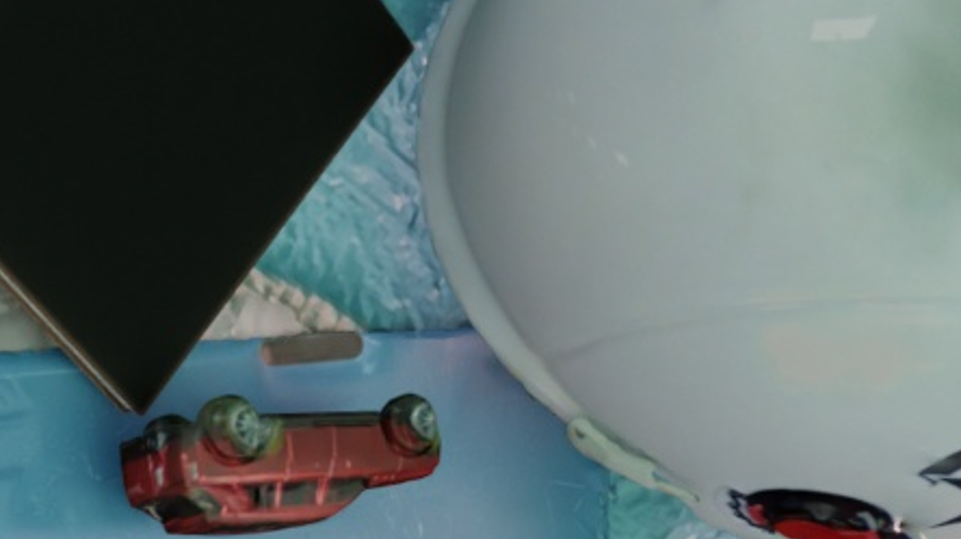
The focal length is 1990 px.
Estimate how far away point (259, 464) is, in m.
0.520
